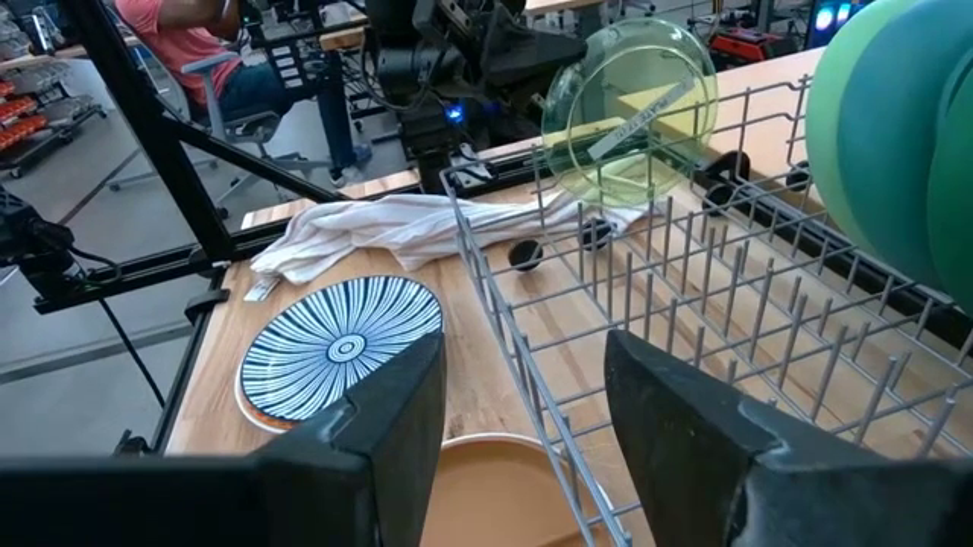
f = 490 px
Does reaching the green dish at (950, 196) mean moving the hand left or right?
right
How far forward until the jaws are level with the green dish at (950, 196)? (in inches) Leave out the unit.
8.7
